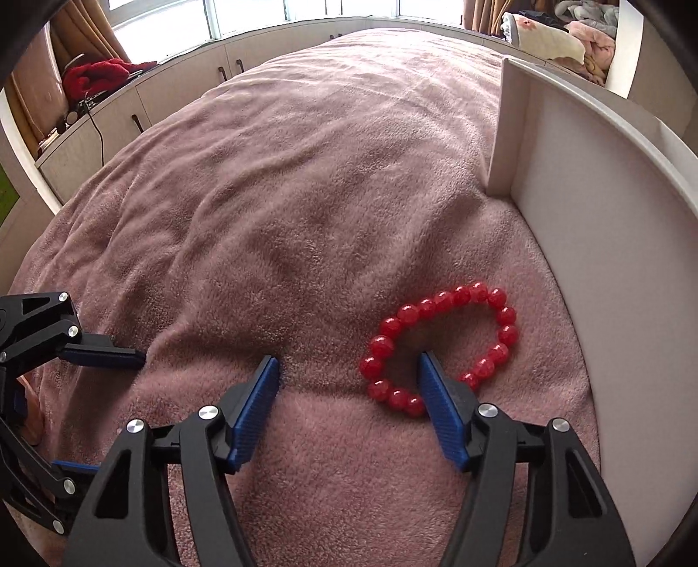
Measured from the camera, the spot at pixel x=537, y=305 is 11.0cm away.
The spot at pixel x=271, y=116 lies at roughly 19.8cm from the camera.
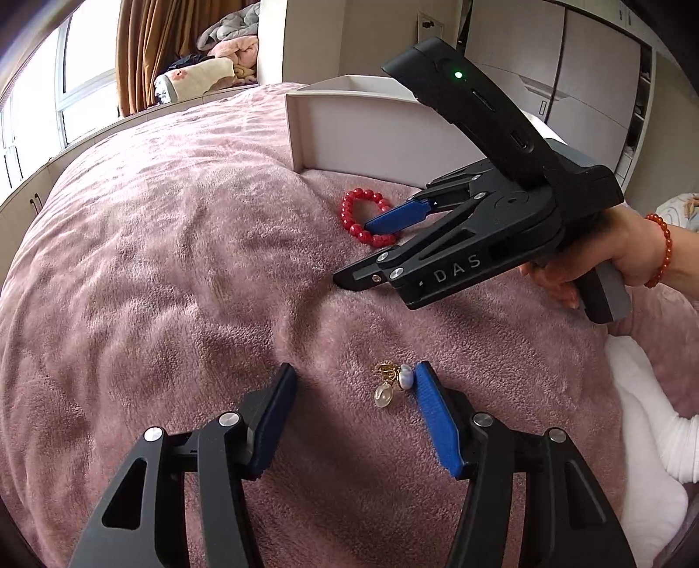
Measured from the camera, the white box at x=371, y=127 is 22.2cm away.
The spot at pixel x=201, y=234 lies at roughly 17.0cm from the camera.
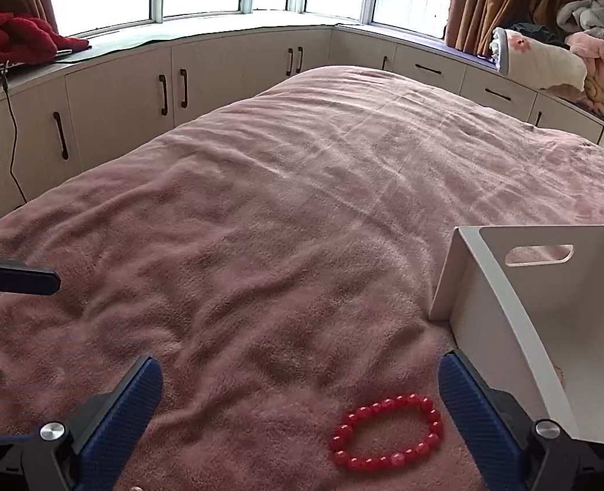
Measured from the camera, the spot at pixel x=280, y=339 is 25.4cm away.
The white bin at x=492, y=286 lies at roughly 18.7cm from the camera.
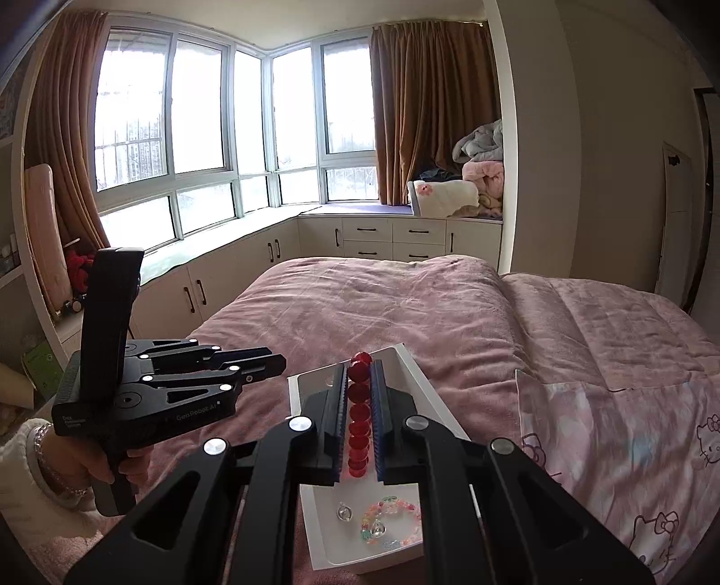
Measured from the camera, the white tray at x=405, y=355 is 40.1cm away.
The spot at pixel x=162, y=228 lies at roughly 149.7cm from the camera.
